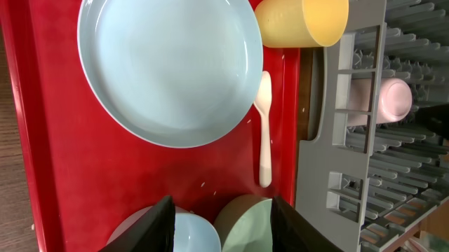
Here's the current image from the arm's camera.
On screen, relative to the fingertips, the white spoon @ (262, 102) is higher.
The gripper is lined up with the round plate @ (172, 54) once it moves 5.2 cm left and 3.7 cm up.
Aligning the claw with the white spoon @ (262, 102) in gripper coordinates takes 4.8 cm right and 2.7 cm down.
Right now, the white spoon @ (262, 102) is 21.0 cm from the gripper tips.
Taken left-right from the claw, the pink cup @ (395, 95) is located 21.6 cm right.
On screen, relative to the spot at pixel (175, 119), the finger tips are lower.
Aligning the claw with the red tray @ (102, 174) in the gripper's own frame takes 11.3 cm left and 6.0 cm down.
